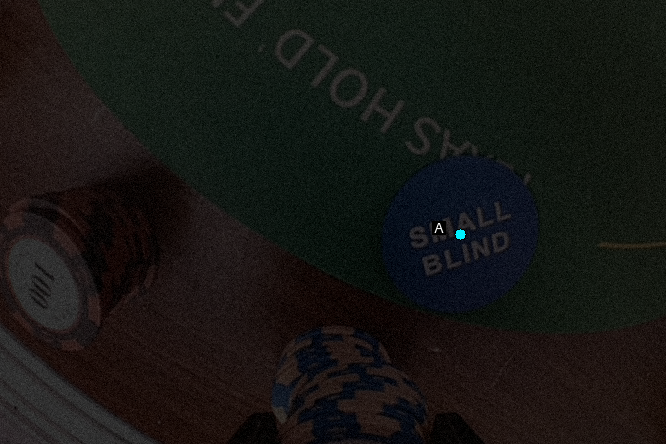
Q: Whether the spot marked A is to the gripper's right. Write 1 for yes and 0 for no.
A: 1
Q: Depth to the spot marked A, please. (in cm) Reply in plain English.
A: Somewhere near 10.5 cm.
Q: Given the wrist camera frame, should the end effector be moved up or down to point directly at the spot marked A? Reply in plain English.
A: Direction: up.
